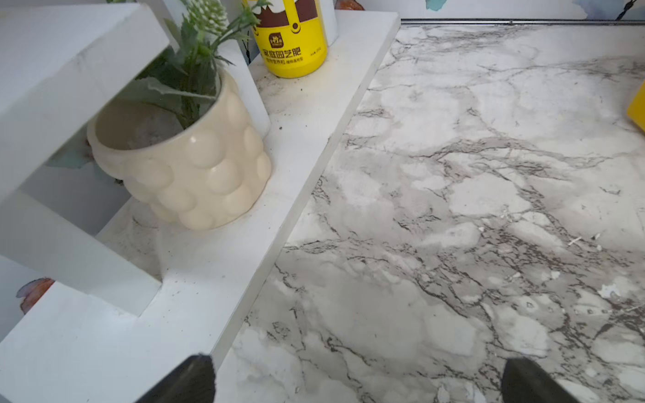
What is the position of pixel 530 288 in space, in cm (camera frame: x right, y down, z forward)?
(13.3, 5.2, 18.4)

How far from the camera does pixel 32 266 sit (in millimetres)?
175

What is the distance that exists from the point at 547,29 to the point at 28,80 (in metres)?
0.44

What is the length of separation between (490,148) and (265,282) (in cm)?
21.1

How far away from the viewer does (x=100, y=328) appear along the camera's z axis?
0.23m

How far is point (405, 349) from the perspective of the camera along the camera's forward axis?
0.19 m

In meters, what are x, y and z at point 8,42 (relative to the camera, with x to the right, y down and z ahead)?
(-0.132, -0.064, 0.147)

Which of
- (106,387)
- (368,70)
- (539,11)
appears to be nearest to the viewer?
(106,387)

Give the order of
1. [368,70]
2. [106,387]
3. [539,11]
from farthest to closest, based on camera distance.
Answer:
1. [539,11]
2. [368,70]
3. [106,387]

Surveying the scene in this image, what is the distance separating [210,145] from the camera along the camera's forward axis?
0.21 m

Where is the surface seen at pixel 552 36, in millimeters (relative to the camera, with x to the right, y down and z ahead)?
(258, -174, 317)

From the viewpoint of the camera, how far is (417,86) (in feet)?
1.05

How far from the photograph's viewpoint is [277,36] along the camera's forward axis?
311 mm

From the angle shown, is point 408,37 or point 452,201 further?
point 408,37

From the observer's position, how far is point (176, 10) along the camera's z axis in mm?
219

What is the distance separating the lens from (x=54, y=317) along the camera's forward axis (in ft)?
0.81

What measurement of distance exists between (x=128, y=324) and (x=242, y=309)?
7.8 centimetres

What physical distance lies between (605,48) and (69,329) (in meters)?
0.53

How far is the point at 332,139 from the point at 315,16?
5.01 inches

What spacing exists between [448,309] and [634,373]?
0.10 meters

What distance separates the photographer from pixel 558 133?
0.24m

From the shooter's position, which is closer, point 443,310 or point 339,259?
point 443,310

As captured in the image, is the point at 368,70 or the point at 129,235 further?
the point at 368,70
